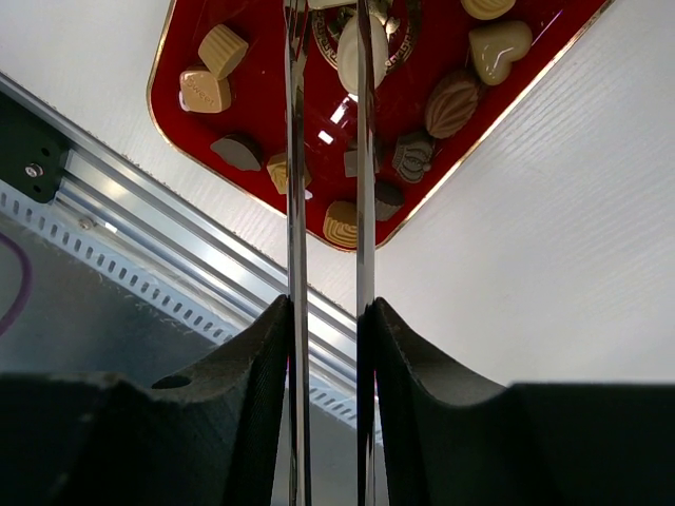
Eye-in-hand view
Query: What is the distance between the camera and the whitish chocolate located at (500, 44) (inches)? Digits only.
Result: 7.5
Query: What is the distance between the camera and the red tray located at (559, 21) (inches)? Digits only.
Result: 7.2
Query: Measure the sideways offset of the red tray from the jaws. In inches, please. Digits only. Positive means left.
Result: -4.0
Query: Would you say the whitish chocolate located at (500, 44) is left or right of the gripper?
Result: right
